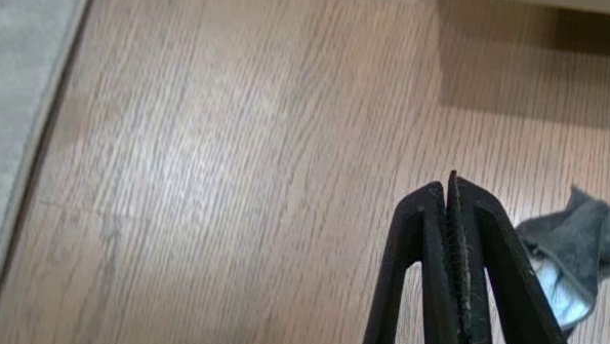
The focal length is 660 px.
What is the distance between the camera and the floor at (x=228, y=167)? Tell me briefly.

Close to 73.6 centimetres.

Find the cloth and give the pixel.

(x=593, y=243)

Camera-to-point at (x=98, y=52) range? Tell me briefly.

Close to 80.8 centimetres.

